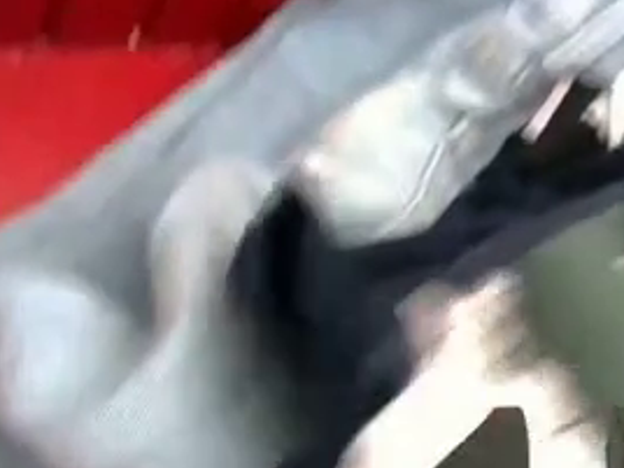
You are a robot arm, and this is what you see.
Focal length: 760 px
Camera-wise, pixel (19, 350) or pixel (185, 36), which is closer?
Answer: pixel (19, 350)
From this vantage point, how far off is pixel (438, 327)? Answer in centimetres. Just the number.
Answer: 21.2
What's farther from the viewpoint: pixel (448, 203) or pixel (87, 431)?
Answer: pixel (448, 203)
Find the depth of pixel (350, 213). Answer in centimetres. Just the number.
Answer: 25.9
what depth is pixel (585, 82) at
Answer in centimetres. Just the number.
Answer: 27.8
